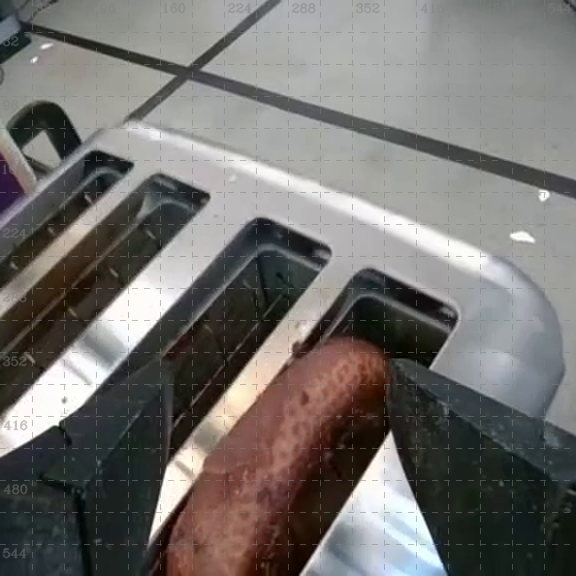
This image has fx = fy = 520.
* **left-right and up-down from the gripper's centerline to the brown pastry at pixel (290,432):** Right by 6 mm / down by 28 mm
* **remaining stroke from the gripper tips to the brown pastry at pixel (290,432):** 20 mm
